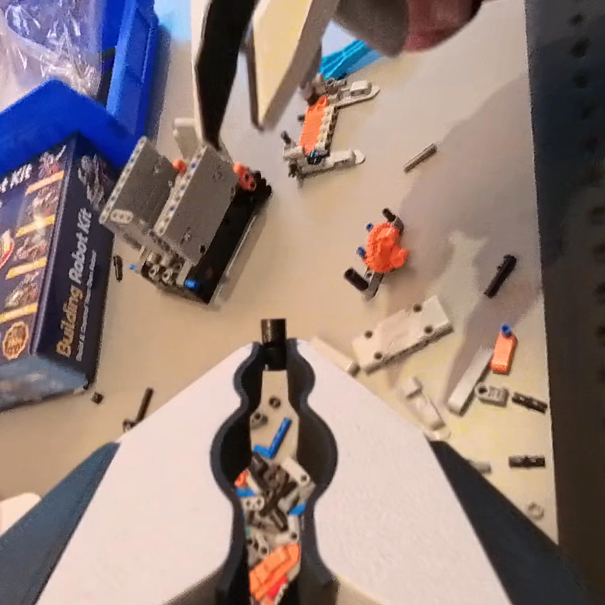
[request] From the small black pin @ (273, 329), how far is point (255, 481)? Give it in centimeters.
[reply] 18.5 centimeters
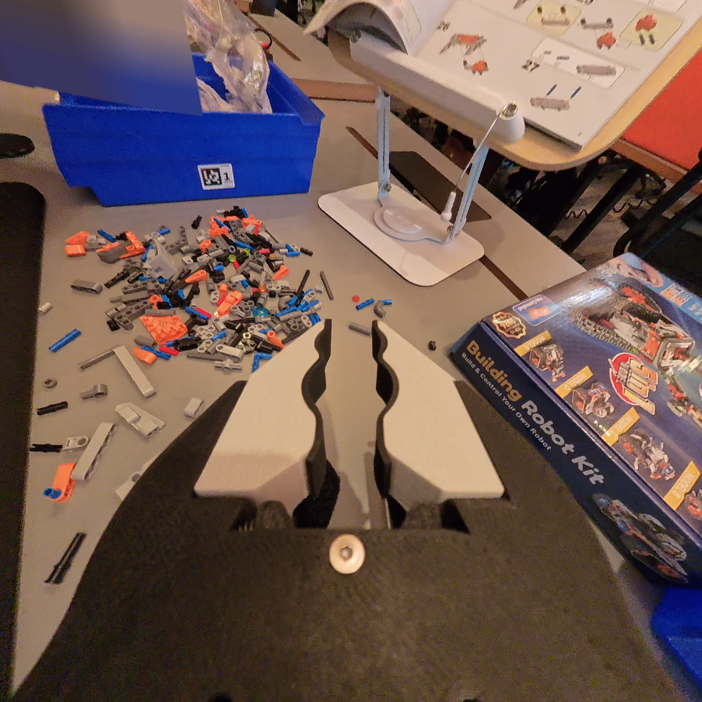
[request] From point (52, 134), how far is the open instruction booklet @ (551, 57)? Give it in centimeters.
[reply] 45.2 centimeters
